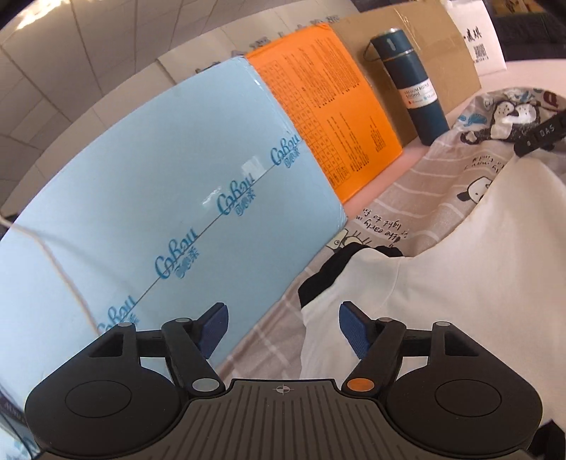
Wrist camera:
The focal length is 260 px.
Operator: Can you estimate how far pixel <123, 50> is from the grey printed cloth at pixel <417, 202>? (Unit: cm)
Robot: 364.1 centimeters
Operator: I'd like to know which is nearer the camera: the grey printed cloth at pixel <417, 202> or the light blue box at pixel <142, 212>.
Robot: the light blue box
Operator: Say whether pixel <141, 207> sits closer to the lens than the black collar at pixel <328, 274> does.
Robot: yes
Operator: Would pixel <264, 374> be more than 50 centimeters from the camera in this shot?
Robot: no
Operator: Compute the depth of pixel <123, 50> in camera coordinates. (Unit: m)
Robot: 2.120 meters
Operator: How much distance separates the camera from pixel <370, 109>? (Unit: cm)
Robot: 41.0 centimeters
